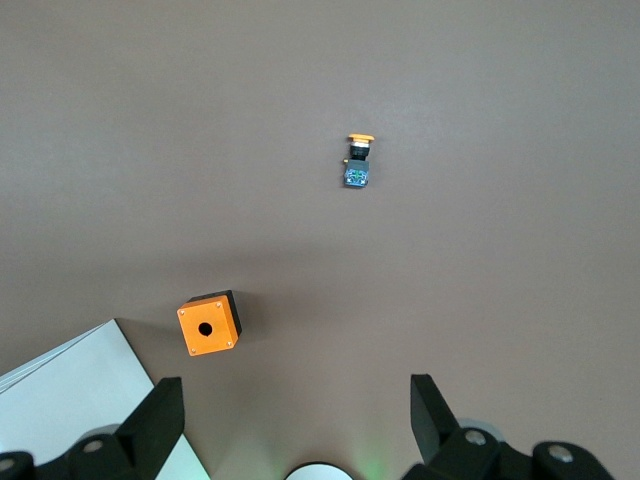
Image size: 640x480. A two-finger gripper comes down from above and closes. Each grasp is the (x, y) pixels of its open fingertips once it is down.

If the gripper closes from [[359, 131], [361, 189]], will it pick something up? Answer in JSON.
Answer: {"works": true}

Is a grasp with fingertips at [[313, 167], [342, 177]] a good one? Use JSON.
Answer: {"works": false, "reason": "finger_hits_object"}

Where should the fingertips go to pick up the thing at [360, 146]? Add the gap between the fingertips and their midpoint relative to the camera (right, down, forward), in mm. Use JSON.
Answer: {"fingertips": [[341, 158], [374, 163]], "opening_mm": 51, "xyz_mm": [55, -125, 600]}

